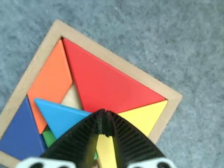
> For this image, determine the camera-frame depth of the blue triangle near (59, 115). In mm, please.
Around 121 mm.
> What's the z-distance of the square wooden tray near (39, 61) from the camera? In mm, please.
Looks like 124 mm.
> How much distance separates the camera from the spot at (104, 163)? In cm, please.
13.1 cm, roughly.
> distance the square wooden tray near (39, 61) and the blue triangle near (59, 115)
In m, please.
My estimate is 0.045 m.
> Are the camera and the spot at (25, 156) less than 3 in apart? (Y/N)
N
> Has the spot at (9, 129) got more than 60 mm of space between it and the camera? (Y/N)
Y
